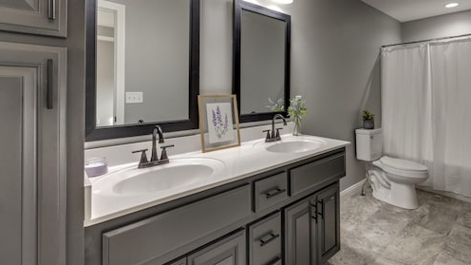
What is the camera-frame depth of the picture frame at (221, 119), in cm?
167.3
